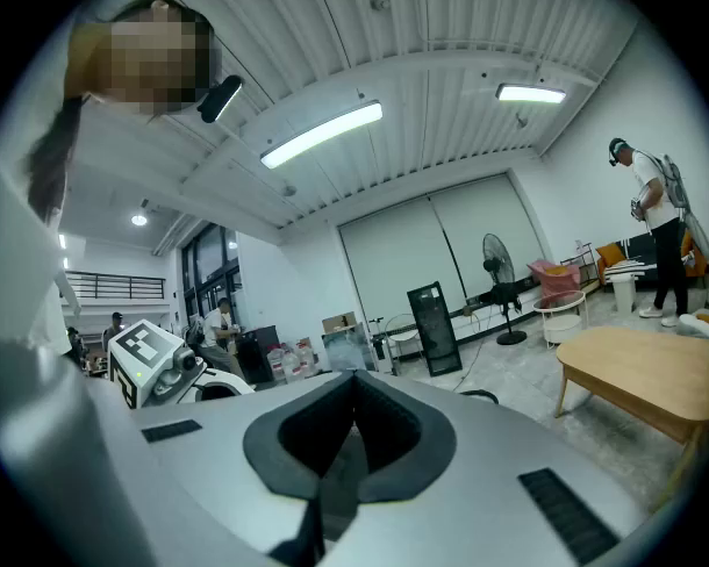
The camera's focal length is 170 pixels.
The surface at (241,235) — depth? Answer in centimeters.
364.4

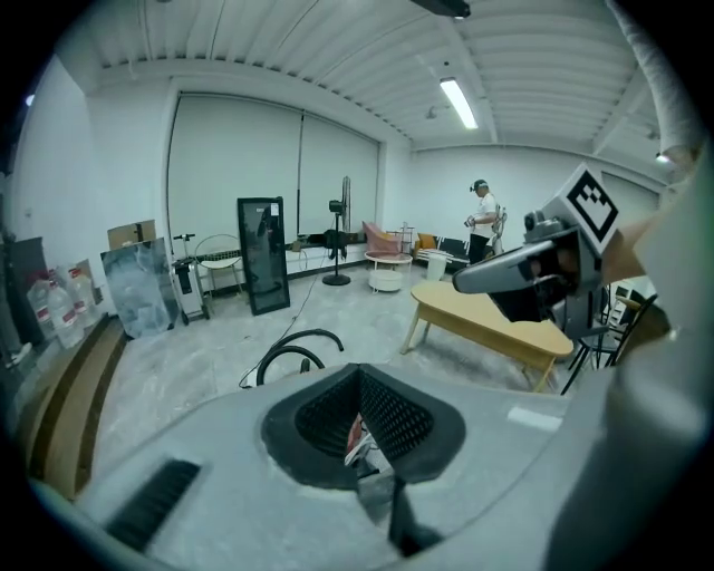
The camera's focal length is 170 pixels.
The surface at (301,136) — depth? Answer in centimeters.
204.8

